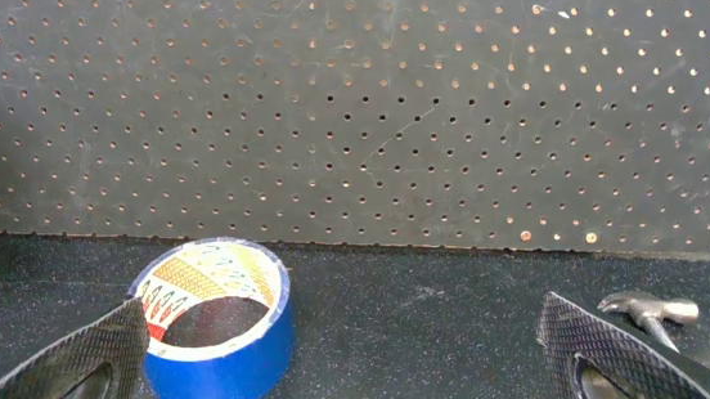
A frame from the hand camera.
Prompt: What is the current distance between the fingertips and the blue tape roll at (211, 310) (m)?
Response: ~0.213 meters

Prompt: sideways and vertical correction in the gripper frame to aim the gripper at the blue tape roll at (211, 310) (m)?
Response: 0.092 meters to the left; 0.142 meters down

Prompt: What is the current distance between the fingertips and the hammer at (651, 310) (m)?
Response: ~0.254 meters

